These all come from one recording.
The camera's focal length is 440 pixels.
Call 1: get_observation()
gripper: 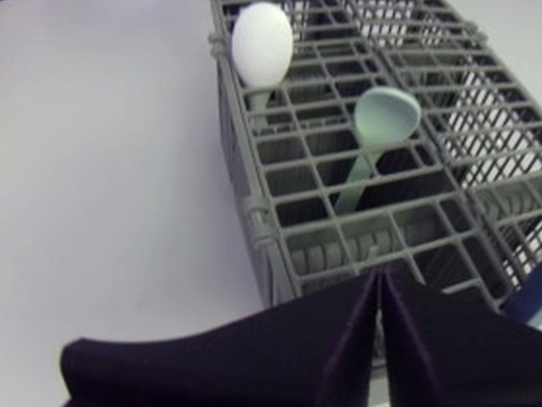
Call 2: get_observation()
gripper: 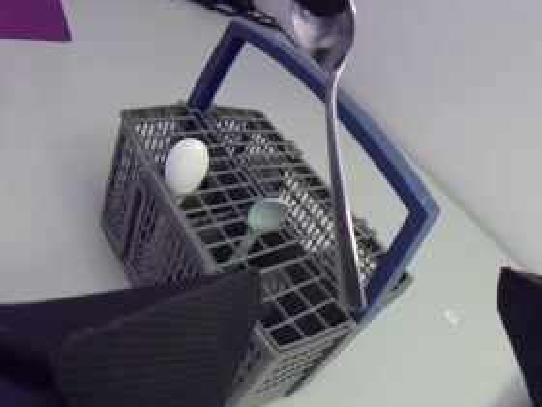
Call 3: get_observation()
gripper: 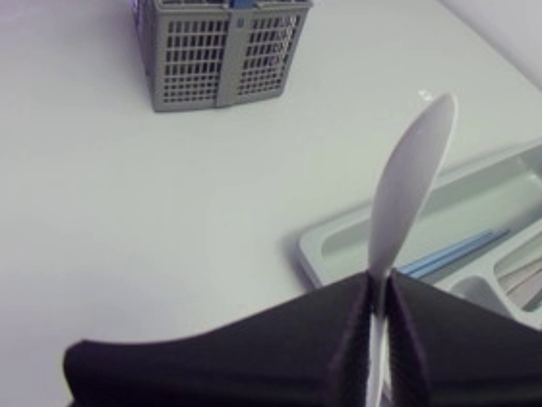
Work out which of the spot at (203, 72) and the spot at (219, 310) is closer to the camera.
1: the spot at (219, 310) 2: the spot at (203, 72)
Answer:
1: the spot at (219, 310)
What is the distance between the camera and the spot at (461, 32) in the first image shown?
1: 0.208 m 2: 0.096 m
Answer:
1: 0.208 m
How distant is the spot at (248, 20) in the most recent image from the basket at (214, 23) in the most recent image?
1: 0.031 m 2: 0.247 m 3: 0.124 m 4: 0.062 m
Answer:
1: 0.031 m
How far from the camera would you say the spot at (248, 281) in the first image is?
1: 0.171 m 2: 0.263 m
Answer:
2: 0.263 m
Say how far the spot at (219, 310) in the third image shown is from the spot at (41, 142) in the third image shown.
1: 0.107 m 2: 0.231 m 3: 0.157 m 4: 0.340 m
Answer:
2: 0.231 m
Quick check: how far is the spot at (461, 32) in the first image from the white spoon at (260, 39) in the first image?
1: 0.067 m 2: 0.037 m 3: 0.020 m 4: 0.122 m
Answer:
4: 0.122 m
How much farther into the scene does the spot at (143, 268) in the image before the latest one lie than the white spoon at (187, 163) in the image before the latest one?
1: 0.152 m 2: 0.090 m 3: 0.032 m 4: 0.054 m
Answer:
4: 0.054 m
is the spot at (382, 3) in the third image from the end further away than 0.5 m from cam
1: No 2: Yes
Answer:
1: No
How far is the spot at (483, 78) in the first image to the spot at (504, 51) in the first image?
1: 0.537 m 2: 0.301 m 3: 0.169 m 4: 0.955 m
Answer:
2: 0.301 m
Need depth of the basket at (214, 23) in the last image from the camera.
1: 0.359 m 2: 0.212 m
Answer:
1: 0.359 m
